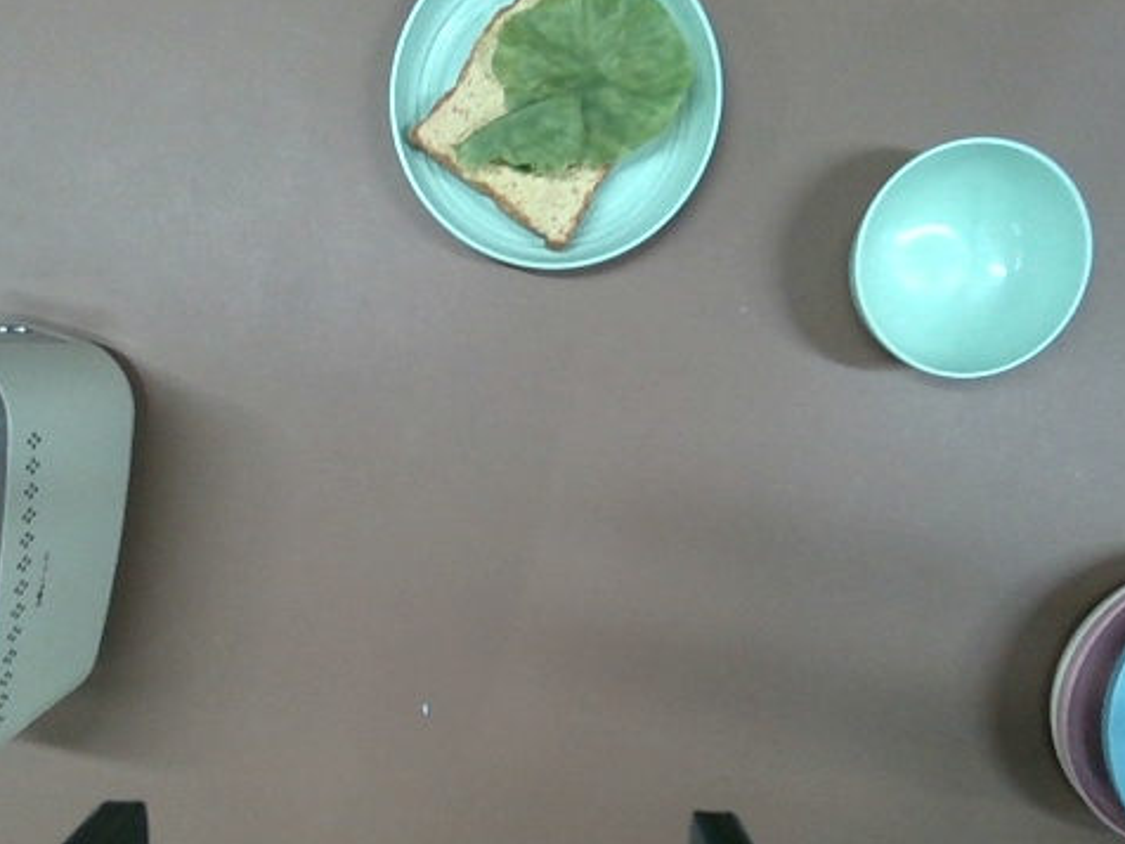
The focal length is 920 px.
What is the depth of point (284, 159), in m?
0.580
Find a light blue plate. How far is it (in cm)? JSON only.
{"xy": [651, 183], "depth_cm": 56.6}
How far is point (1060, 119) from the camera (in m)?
0.559
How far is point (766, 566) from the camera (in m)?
0.609
